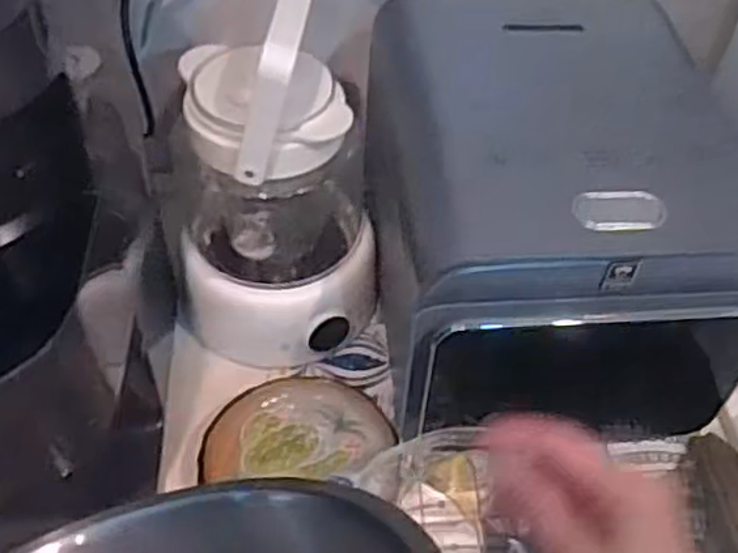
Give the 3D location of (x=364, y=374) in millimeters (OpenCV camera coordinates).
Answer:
(-3, 84, 687)

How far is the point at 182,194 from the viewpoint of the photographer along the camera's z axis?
0.681 meters

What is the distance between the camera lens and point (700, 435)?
25.62 inches

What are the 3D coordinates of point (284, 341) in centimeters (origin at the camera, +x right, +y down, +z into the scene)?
(-6.8, 5.3, 65.6)

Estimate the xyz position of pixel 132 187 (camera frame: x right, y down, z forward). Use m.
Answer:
(-0.183, -0.068, 0.643)

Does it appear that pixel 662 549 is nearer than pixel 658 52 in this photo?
Yes

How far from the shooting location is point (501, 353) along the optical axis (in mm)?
686

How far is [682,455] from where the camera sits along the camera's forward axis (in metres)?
0.638

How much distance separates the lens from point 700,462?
0.631 meters

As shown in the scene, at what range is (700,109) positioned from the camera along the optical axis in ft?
1.959

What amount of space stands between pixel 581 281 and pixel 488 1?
280 millimetres

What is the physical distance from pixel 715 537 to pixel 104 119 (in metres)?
0.555

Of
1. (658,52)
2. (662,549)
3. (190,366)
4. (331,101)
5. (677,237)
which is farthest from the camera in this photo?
(190,366)

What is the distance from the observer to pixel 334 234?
0.686 meters

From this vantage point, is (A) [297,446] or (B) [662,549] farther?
(A) [297,446]

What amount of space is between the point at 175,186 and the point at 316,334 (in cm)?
17.0

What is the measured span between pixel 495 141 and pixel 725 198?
0.523ft

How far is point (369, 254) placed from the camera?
68.1 centimetres

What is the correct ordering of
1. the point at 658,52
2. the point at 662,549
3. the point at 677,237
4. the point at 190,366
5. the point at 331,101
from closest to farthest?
the point at 662,549 < the point at 677,237 < the point at 331,101 < the point at 658,52 < the point at 190,366

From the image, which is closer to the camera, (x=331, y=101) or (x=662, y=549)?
(x=662, y=549)

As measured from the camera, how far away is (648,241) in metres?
0.503

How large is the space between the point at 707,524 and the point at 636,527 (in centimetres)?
34.0

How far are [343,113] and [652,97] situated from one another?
0.775 feet
